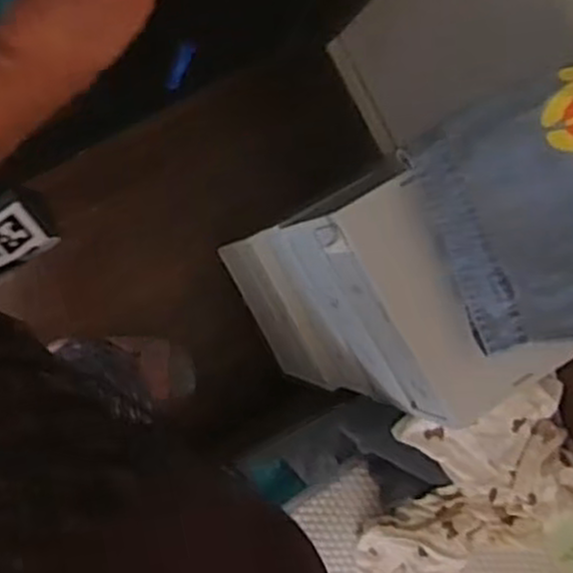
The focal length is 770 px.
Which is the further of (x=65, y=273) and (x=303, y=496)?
(x=65, y=273)

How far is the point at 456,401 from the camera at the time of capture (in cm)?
91.5

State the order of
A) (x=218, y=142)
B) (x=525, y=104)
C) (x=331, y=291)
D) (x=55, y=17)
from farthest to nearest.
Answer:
(x=218, y=142)
(x=331, y=291)
(x=525, y=104)
(x=55, y=17)

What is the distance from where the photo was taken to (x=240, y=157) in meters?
1.41

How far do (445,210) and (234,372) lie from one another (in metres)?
0.81

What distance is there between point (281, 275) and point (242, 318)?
1.296ft

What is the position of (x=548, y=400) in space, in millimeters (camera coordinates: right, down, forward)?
(298, 132, 951)

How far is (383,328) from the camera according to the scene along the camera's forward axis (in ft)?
2.81

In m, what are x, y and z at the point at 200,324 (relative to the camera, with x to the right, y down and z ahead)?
(-0.174, 0.077, 1.524)

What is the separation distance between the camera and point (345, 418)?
1.05 m

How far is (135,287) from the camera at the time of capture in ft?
4.91

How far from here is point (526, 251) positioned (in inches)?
32.28

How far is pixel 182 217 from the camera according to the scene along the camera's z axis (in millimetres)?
1460

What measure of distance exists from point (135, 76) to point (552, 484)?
2.984ft

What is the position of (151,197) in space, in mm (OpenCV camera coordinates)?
(-258, -170, 1438)

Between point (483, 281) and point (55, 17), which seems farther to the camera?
point (483, 281)

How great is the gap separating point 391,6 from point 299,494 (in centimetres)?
72.2

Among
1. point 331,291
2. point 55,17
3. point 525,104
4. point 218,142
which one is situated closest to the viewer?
point 55,17

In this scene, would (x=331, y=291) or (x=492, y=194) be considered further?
(x=331, y=291)

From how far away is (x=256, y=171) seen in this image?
4.655ft

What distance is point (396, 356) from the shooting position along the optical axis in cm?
87.1

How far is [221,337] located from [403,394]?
65.4 cm

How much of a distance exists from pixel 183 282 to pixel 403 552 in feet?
2.37
